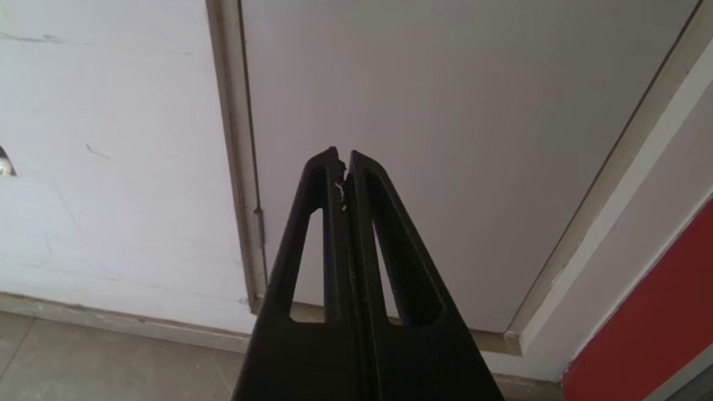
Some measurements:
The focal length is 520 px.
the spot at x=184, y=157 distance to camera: 0.76 metres
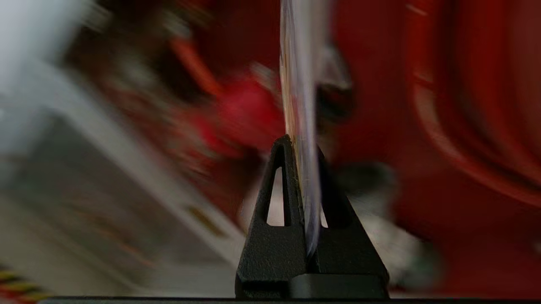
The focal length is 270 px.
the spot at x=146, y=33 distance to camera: 0.33 metres
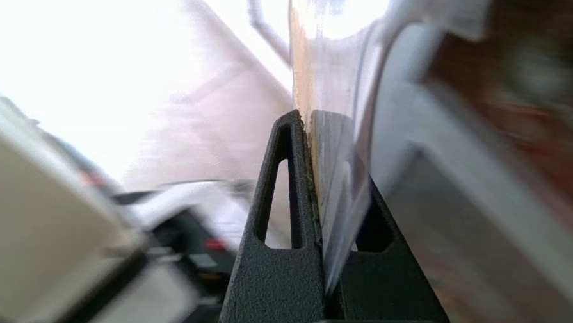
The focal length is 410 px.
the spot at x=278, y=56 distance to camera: 1.26 metres
